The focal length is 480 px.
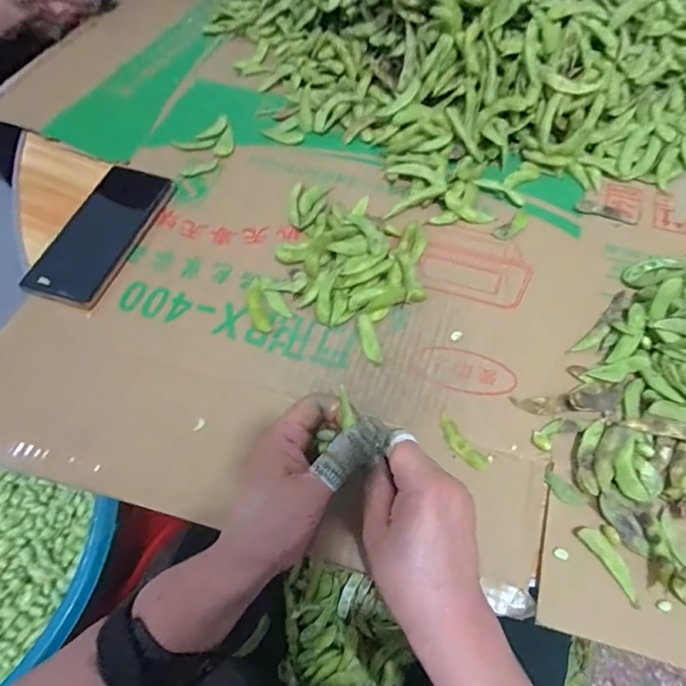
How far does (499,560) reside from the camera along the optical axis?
33.5 centimetres

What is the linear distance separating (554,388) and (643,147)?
0.308m

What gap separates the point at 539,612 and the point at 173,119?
66.0 centimetres

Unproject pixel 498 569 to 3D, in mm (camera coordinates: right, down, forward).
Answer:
(116, 168, 333)

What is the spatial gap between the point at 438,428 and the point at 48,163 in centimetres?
52.2

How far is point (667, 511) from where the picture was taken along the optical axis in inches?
13.01

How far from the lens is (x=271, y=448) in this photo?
1.051 feet

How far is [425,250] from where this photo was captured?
47.3cm

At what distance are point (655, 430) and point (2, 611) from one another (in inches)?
24.09

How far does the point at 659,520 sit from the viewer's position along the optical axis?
327mm

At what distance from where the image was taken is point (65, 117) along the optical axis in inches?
23.82

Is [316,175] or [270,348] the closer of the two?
[270,348]

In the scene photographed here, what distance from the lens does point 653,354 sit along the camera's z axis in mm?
385

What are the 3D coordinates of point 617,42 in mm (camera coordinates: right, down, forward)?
(283, -307, 465)

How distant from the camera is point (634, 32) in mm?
463

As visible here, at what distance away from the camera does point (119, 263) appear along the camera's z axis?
1.651 ft

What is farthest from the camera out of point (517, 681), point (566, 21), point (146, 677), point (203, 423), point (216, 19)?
point (216, 19)

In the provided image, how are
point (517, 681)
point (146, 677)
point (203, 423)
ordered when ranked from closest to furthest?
1. point (517, 681)
2. point (146, 677)
3. point (203, 423)

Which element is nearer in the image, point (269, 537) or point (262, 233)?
point (269, 537)

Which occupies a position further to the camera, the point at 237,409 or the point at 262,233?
the point at 262,233

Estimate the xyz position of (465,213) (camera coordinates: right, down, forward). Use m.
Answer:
(0.130, -0.133, 0.486)

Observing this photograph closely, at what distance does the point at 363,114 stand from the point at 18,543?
22.92 inches

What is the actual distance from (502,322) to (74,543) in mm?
513
